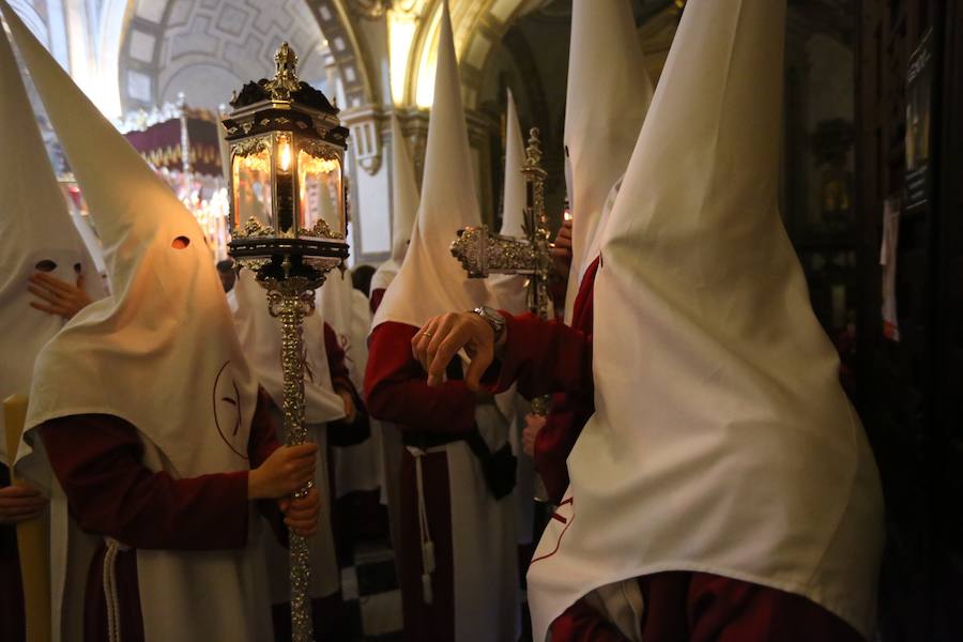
Operator: I want to know how far the white rope knot at pixel x=424, y=532 is from the camera.
Robot: About 1.98 m.
Operator: distance camera the point at x=50, y=396
Robot: Looks like 1.30 m.
Operator: is the camera less than 0.6 m away from the lantern glass panel at pixel x=320, y=192
(Y/N)
Robot: N
Operator: What distance is the point at x=598, y=110 from the camera at?
Robot: Looks like 1.41 m.
